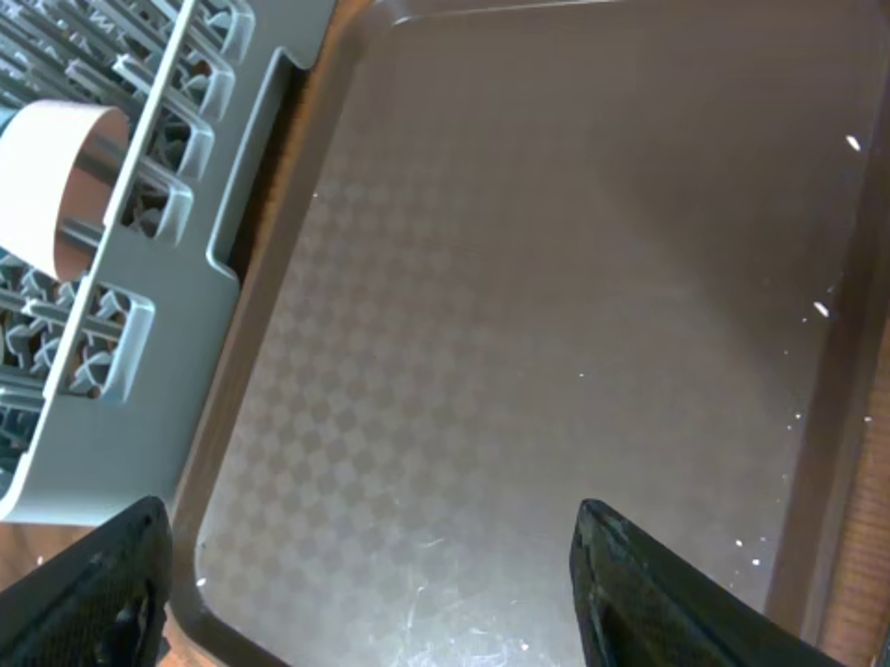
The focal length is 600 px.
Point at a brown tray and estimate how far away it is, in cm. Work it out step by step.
Location: (560, 312)
Opposite edges: (230, 332), (879, 332)
Apparent size = 879 - 230 = 649 px
Physical size ≈ 31.8 cm
Depth = focal length * physical size / apparent size = 600 * 31.8 / 649 = 29.4 cm
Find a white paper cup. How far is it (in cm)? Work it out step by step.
Location: (45, 191)
Opposite edges: (28, 261), (72, 104)
Apparent size = sqrt((72 - 28)^2 + (261 - 104)^2) = 163 px
Physical size ≈ 9.8 cm
Depth = focal length * physical size / apparent size = 600 * 9.8 / 163 = 36.1 cm
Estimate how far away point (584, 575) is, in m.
0.071
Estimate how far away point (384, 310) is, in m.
0.334
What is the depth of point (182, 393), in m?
0.370
